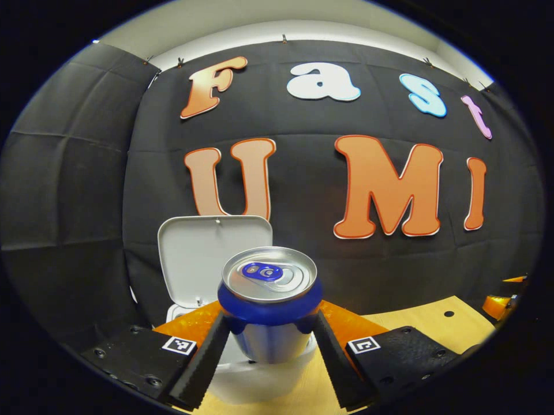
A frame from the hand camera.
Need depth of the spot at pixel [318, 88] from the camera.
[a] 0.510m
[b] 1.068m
a
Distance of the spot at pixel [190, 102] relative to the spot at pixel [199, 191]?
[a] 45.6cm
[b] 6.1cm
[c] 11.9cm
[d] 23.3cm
a
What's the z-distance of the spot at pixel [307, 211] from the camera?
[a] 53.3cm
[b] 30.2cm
a
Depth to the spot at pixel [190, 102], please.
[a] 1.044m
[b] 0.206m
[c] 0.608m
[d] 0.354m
c
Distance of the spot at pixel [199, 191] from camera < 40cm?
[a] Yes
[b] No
b
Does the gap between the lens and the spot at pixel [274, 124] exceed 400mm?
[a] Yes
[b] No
a
